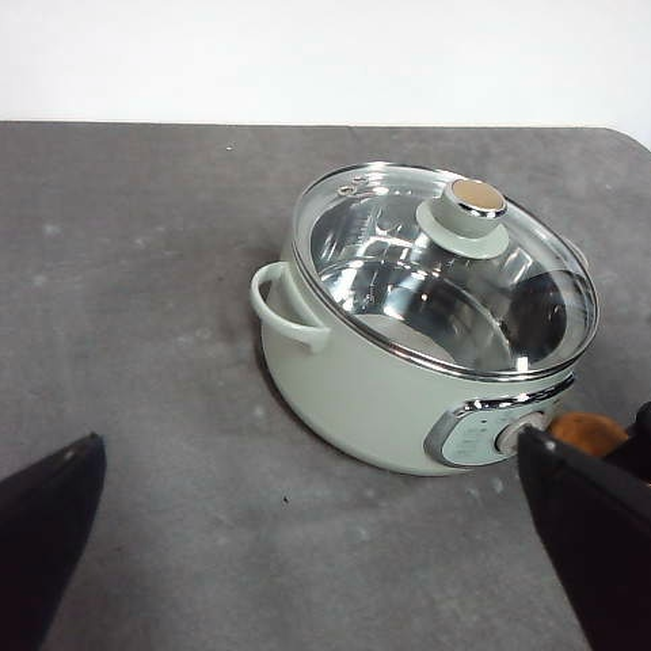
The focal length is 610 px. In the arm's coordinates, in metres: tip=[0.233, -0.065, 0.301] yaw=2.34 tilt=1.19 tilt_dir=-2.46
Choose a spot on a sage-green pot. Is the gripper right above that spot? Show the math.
Sage-green pot: pixel (370, 387)
Spot straight below the gripper: below the image
Error right in the image ≈ 0.077 m
Error up in the image ≈ 0.190 m
Image right, in the arm's axes = (cos(yaw), sin(yaw)) = (cos(2.34), sin(2.34)) = (-0.696, 0.718)
Image up, in the arm's axes = (-sin(yaw), cos(yaw)) = (-0.718, -0.696)
Move = error right × image right + error up × image up = 0.077 × (-0.696, 0.718) + 0.190 × (-0.718, -0.696) = (-0.190, -0.077) m
New position = tip + move = (0.233, -0.065) + (-0.190, -0.077) = (0.043, -0.142) m
Length of the move = √((-0.190)² + (-0.077)²) = 0.205 m
Lined up (within 0.02 m)? 0.205 ≥ 0.02, so no
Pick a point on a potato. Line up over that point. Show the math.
Potato: pixel (589, 431)
Spot straight below the gripper: below the image
Error right in the image ≈ 0.278 m
Error up in the image ≈ 0.232 m
Image right, in the arm's axes = (cos(yaw), sin(yaw)) = (cos(2.34), sin(2.34)) = (-0.696, 0.718)
Image up, in the arm's axes = (-sin(yaw), cos(yaw)) = (-0.718, -0.696)
Move = error right × image right + error up × image up = 0.278 × (-0.696, 0.718) + 0.232 × (-0.718, -0.696) = (-0.360, 0.038) m
New position = tip + move = (0.233, -0.065) + (-0.360, 0.038) = (-0.127, -0.027) m
Length of the move = √((-0.360)² + 0.038²) = 0.362 m
Lined up before the move (within 0.02 m)? 0.362 ≥ 0.02, so no
